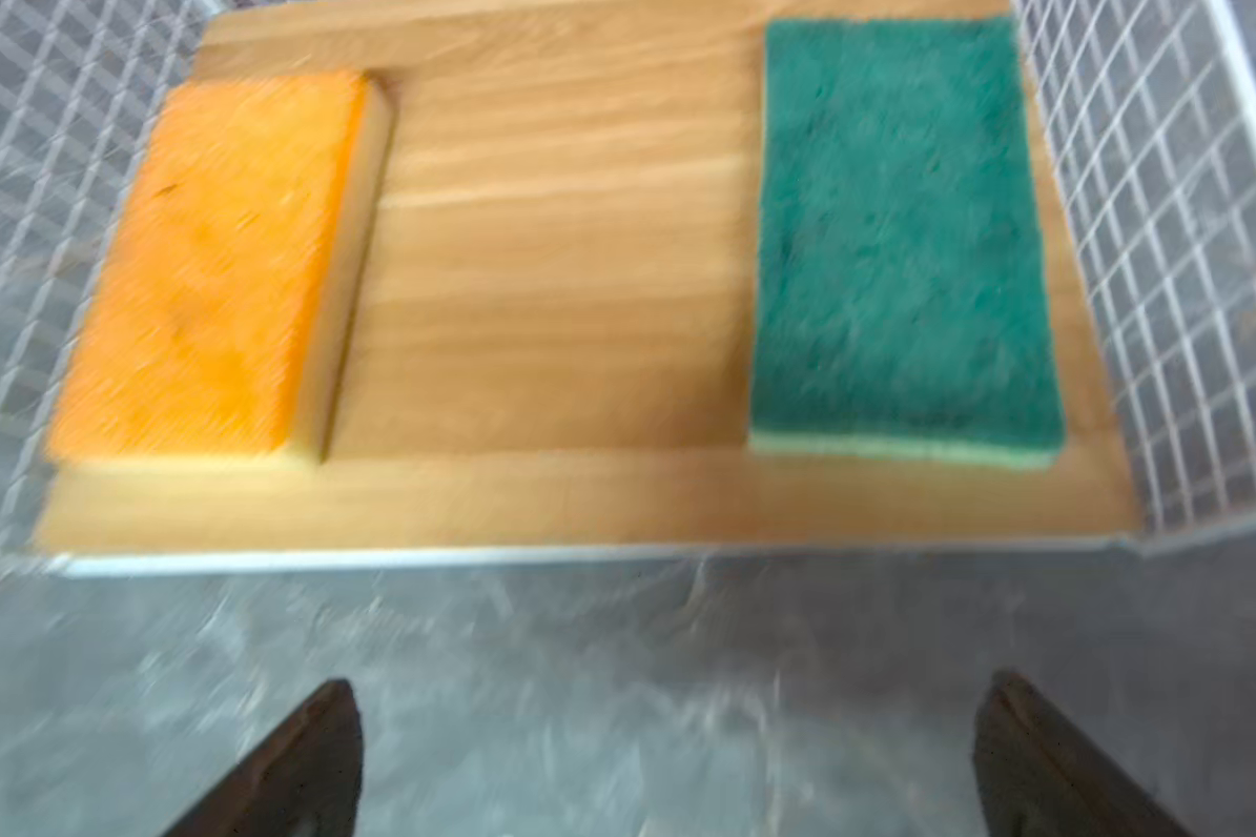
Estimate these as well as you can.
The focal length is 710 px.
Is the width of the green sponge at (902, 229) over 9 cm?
No
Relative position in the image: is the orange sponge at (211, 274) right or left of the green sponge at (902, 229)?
left
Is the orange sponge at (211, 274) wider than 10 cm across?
No
